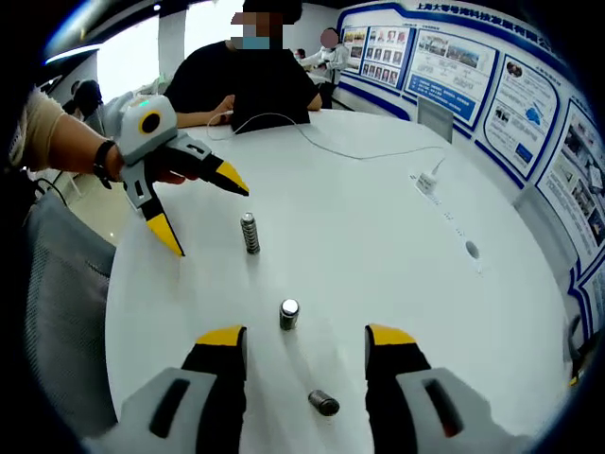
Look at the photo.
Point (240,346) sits 80 millimetres from the camera.
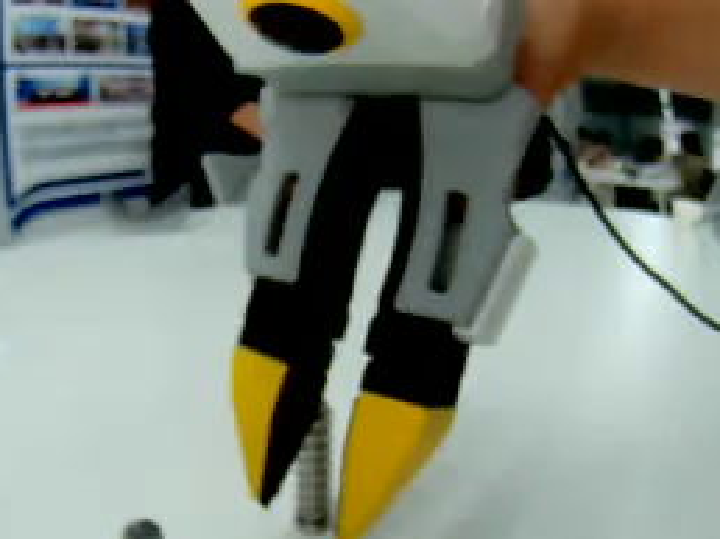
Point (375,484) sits 152 millimetres from the camera.
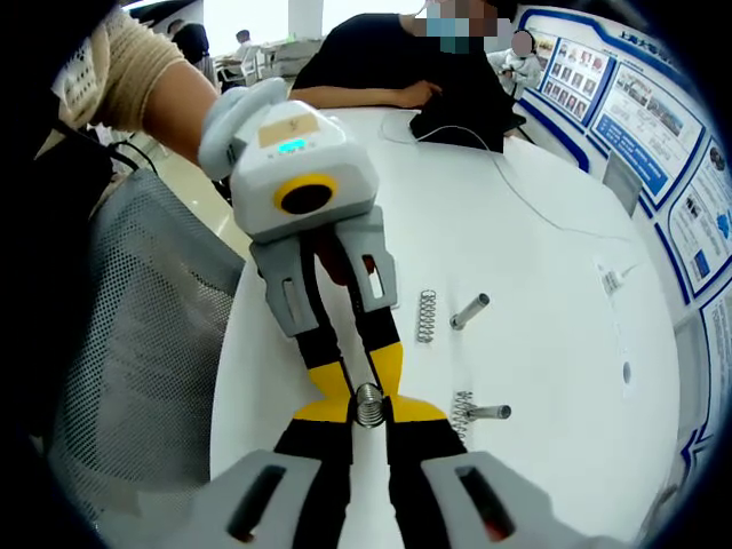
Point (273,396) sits 186 millimetres from the camera.
